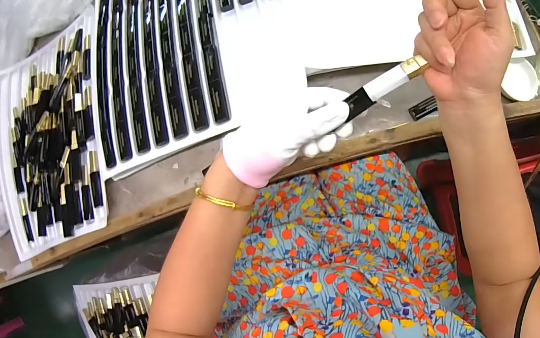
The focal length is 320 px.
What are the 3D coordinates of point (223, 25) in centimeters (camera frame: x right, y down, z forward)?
(-7.1, -19.7, 39.9)

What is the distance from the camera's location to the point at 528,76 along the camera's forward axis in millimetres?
319

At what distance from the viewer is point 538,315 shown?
183 millimetres

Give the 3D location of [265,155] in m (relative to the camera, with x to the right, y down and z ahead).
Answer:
(-0.004, -0.012, 0.267)

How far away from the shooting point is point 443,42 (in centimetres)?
19.8

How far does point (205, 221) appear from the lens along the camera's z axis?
291mm

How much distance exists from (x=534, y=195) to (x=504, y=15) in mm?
463

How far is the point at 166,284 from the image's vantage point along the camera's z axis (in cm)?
29.8

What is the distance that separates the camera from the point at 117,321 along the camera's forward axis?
60.7 cm

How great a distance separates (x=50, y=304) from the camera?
4.929 feet

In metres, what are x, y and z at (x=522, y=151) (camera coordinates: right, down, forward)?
(0.707, -0.084, 0.687)

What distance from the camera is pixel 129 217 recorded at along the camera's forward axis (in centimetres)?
41.7

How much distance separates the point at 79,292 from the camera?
0.684 m
